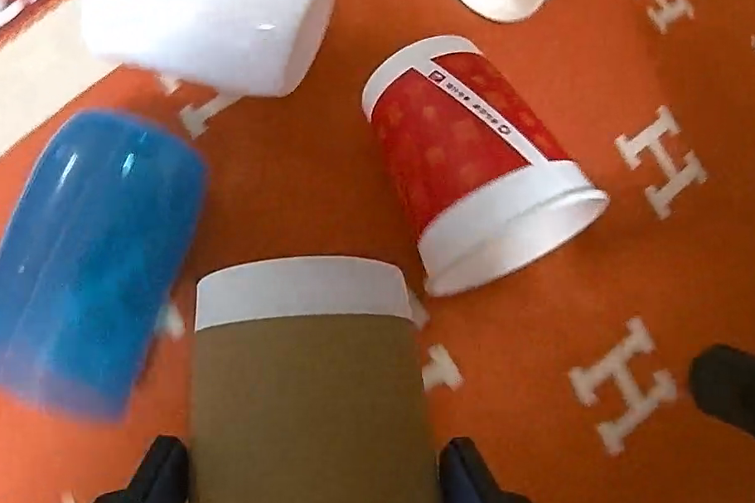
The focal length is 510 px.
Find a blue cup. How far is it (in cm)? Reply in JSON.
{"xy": [89, 277], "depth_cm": 15.9}
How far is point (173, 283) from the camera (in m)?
0.208
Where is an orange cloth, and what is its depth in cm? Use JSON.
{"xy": [620, 136], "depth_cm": 20.9}
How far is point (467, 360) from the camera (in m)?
0.202
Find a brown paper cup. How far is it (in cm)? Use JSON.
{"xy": [312, 450], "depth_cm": 9.7}
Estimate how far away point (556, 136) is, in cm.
21.0
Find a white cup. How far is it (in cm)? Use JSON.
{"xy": [205, 10], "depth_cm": 16.9}
